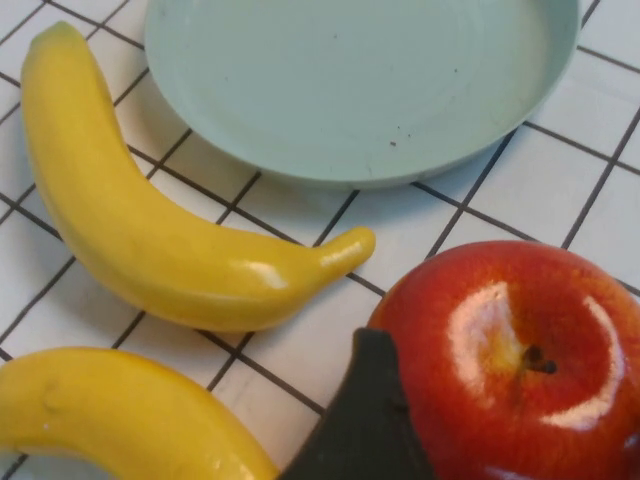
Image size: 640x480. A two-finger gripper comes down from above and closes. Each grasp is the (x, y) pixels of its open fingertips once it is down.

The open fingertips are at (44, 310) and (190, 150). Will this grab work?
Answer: Yes

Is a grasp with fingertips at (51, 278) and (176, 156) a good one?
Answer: Yes

